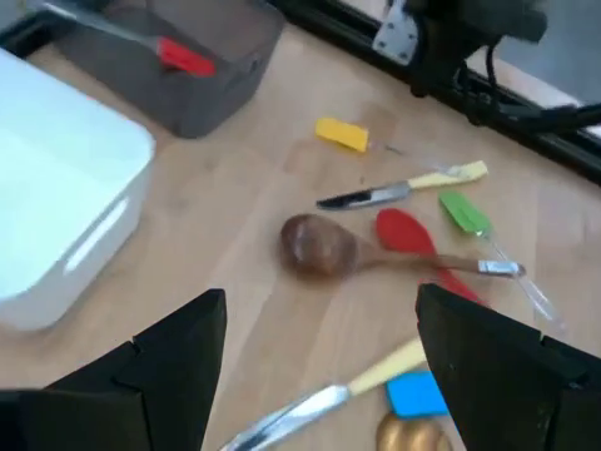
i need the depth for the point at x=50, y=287 21.4 centimetres
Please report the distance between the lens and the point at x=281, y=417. 27.0 centimetres
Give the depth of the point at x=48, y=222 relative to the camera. 28.9 centimetres
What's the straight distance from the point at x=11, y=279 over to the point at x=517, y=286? 43.0 centimetres
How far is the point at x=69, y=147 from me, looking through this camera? 29.9 centimetres
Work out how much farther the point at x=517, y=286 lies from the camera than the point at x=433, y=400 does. 9.8 centimetres
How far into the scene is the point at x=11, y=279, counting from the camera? 26.1 centimetres
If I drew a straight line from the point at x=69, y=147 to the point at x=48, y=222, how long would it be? 5.9 centimetres
